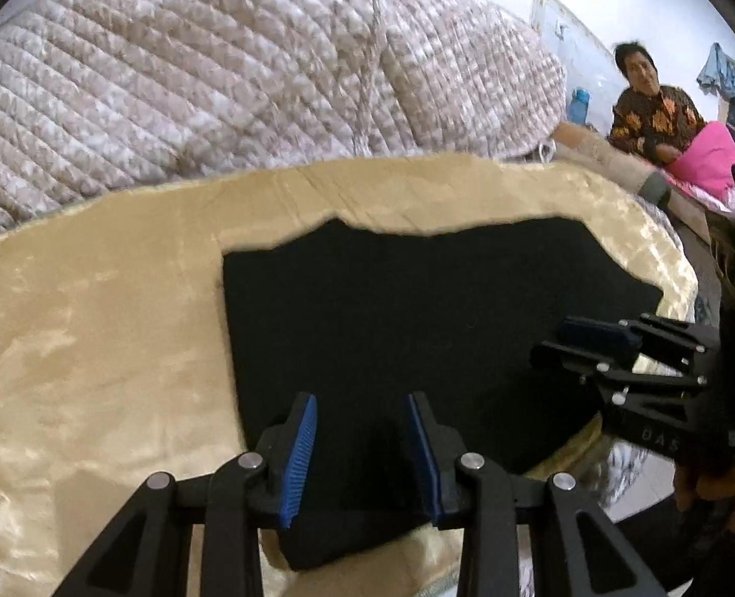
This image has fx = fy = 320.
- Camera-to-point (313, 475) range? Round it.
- ~11 centimeters.
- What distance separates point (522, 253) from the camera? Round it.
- ~26 centimeters.
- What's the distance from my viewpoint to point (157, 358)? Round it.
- ~15 centimeters.
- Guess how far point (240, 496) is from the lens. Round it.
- ~6 centimeters.
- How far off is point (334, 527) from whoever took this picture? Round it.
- ~9 centimeters.
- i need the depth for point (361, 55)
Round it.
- ~39 centimeters.
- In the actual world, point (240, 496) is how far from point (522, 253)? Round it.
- ~28 centimeters.
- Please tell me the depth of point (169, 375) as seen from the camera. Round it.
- ~14 centimeters.
